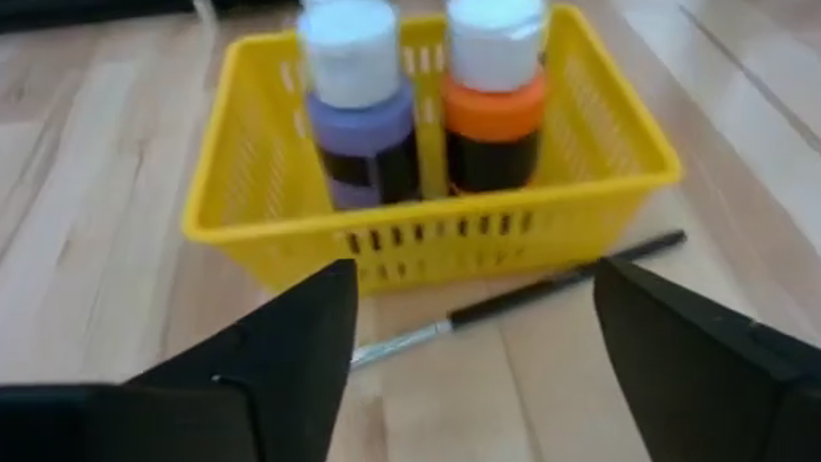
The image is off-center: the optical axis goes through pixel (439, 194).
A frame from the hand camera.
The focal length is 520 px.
<question>Describe the paint bottles's position with the gripper's fingertips as the reference point: three values x, y, z in cm, camera axes x right, y down, z forward.</question>
<answer>[0.6, -4.6, 4.3]</answer>
